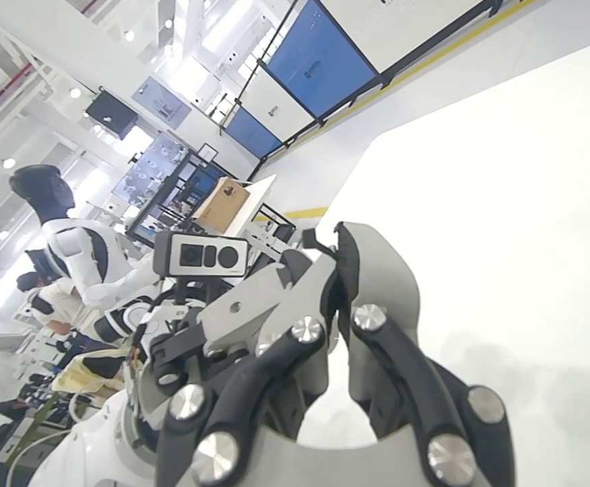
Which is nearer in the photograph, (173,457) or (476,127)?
(173,457)

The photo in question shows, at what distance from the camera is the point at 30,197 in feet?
5.55

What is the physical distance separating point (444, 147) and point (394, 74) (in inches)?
105.00

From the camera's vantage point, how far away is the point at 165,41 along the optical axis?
5131mm

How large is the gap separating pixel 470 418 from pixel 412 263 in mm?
320

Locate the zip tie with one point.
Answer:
(313, 243)

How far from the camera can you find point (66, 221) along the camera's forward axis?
166.8 centimetres

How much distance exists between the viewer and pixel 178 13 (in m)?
4.98

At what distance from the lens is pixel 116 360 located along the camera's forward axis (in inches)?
111.39

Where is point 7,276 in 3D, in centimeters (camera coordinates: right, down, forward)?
(-403.7, 48.4, 508.7)

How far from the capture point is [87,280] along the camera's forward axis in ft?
5.01

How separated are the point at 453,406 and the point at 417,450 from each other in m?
0.01

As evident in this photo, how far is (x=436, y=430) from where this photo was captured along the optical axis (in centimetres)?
5.8

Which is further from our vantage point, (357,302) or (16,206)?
(16,206)

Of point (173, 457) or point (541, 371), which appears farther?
point (541, 371)

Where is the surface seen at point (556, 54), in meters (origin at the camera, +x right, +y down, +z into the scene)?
(1.174, -0.846, 1.200)

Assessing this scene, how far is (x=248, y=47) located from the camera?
494.8 centimetres

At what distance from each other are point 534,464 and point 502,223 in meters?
0.21
